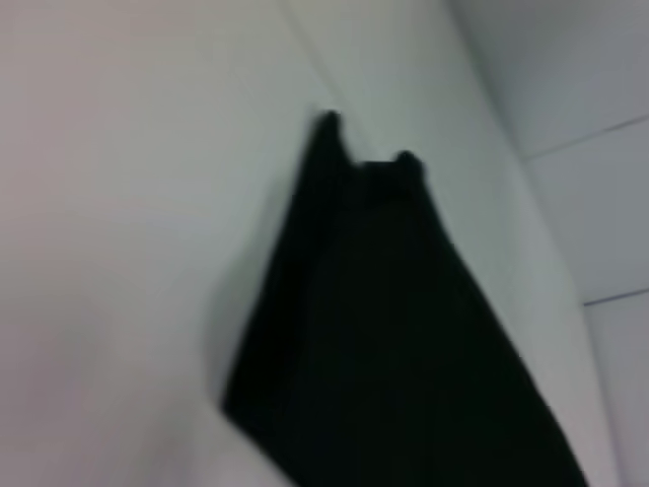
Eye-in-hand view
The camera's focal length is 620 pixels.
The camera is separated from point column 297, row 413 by 25cm.
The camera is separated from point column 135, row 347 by 19cm.
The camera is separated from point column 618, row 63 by 94cm.
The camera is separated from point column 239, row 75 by 30cm.
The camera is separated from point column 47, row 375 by 16cm.
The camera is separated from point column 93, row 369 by 17cm.
